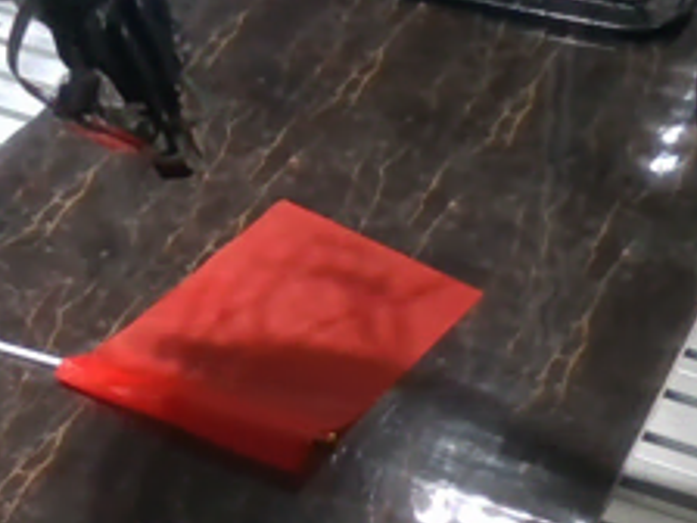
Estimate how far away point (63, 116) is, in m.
0.738
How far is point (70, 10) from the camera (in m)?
0.715
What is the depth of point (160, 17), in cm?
80.1
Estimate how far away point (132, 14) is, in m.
0.763
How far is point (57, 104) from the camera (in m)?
0.735
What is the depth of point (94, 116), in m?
0.733
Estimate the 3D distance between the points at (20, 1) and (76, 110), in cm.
5.9
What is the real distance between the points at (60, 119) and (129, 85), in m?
0.053
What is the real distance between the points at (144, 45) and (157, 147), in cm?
5.6
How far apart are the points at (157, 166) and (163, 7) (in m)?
0.087
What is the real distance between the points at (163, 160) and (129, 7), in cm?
8.7
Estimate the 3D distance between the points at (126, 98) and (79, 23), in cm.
5.8
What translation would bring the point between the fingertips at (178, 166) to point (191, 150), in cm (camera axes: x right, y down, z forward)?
0.8, -0.8, -0.4
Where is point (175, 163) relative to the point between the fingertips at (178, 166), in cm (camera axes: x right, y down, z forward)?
0.0, 0.2, -1.7
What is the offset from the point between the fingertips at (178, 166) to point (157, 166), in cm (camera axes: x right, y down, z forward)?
-1.0, 0.4, -1.8
